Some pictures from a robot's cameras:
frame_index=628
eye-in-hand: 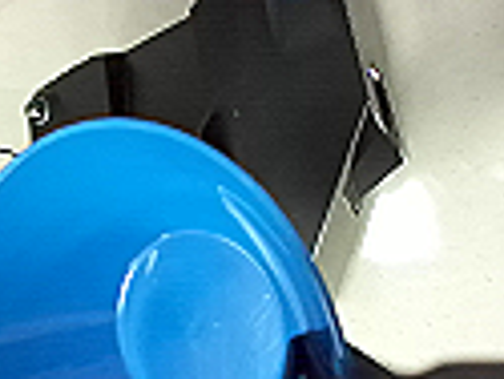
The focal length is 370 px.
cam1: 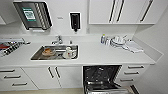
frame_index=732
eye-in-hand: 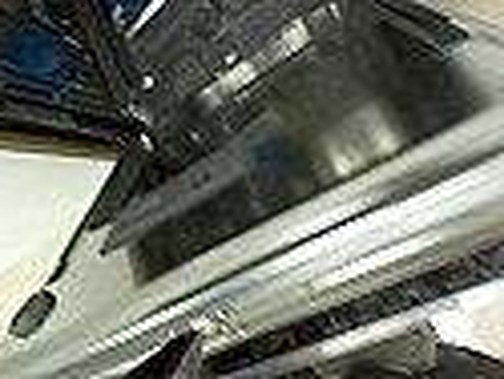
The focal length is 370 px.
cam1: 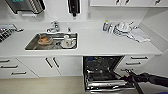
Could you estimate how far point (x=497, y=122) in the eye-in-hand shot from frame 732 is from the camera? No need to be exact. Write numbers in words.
six inches
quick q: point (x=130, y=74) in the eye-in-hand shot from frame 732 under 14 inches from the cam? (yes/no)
no
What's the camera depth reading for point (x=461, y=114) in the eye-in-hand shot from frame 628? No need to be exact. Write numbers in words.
twenty-five inches
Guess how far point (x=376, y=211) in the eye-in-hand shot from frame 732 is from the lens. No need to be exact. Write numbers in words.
seven inches
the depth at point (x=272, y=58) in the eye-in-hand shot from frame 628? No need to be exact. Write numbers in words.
nineteen inches
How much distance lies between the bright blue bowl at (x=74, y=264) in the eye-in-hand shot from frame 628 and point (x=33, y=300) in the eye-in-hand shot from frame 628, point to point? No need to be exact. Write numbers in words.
one inch
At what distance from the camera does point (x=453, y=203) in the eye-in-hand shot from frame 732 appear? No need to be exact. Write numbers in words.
six inches
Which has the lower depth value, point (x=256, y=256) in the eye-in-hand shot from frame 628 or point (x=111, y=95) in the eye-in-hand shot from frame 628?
point (x=256, y=256) in the eye-in-hand shot from frame 628
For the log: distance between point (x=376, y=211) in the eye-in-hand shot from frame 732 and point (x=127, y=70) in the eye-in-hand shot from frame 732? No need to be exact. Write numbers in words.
thirty-two inches
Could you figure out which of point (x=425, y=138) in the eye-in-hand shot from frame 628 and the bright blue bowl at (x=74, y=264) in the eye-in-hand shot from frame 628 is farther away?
point (x=425, y=138) in the eye-in-hand shot from frame 628
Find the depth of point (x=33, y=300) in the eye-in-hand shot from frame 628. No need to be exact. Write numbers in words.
seven inches
